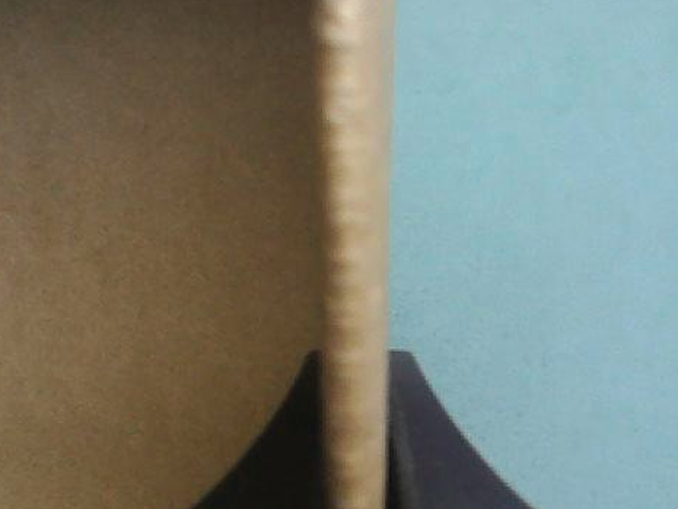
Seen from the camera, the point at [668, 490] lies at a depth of 15.9 inches.
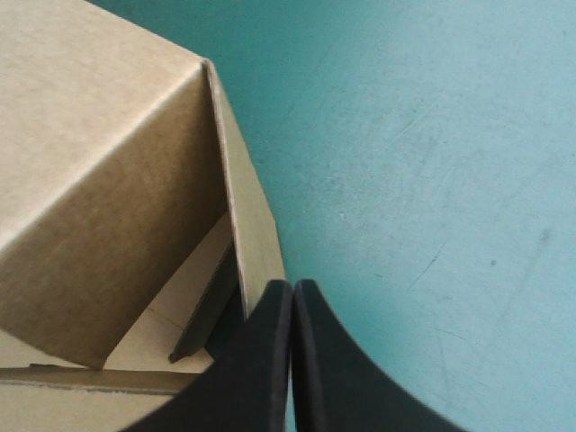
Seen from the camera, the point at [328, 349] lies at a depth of 3.3 inches.
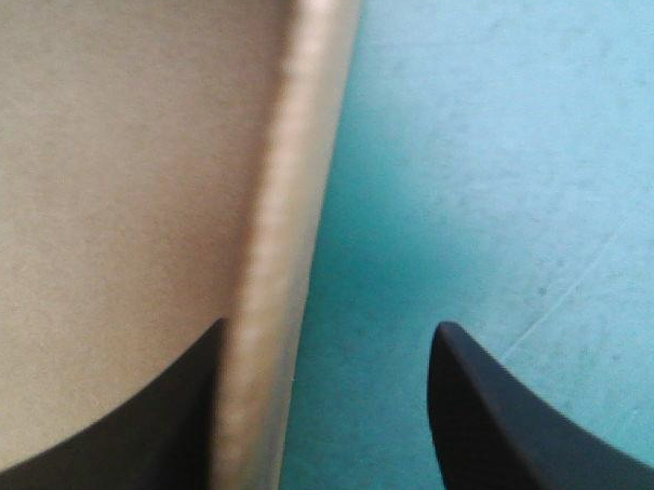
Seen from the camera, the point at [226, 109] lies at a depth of 5.9 inches.
